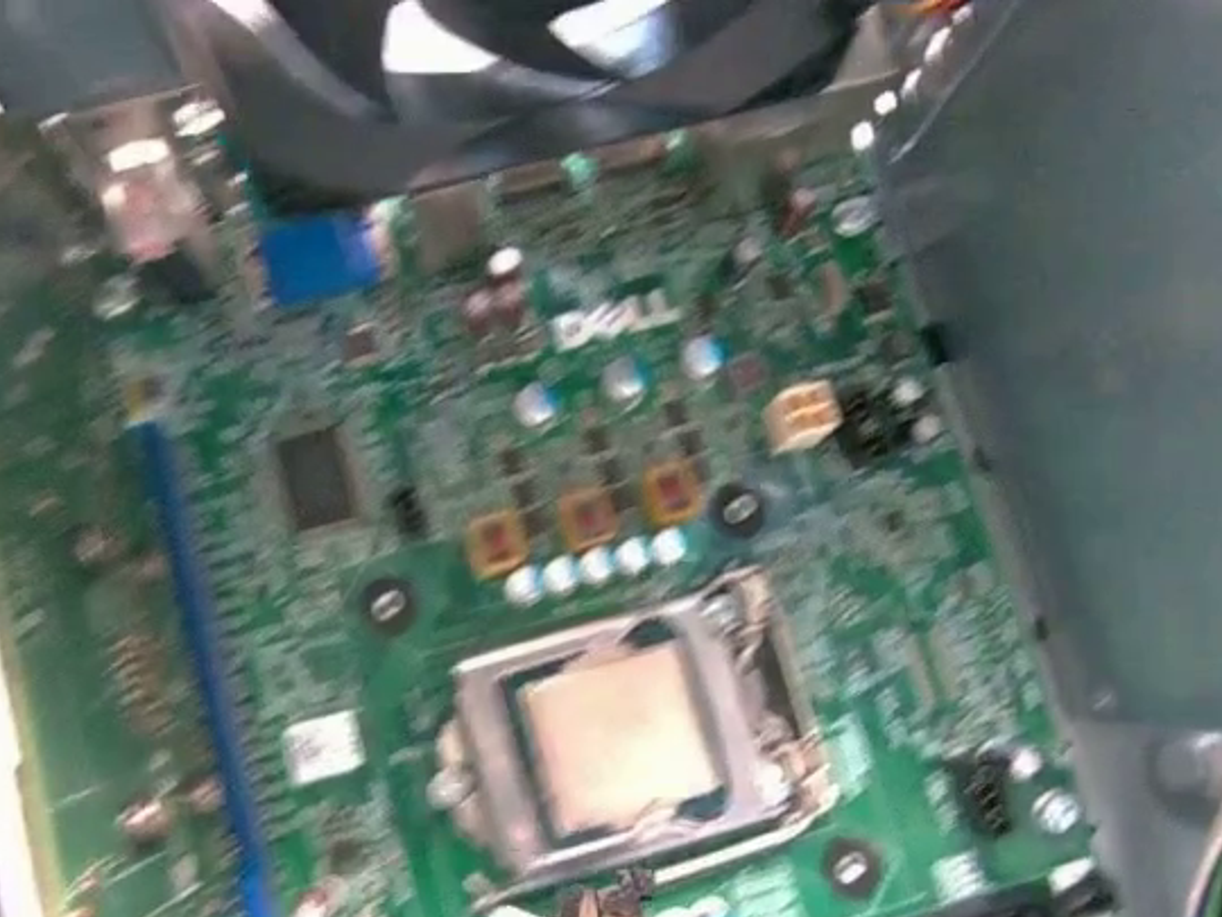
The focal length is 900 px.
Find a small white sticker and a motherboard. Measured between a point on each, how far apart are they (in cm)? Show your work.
Small white sticker: pixel (320, 746), depth ~ 17.8 cm
Motherboard: pixel (480, 583), depth ~ 18.3 cm
Gap across the image ~ 4.5 cm
Depth gap = 18.3 - 17.8 = 0.5 cm
Distance = sqrt(gap across the image**2 + depth gap**2) = sqrt(4.5**2 + 0.5**2) = 4.5 cm
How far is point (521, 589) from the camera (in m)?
0.18
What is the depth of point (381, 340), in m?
0.19
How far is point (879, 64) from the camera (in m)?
0.17
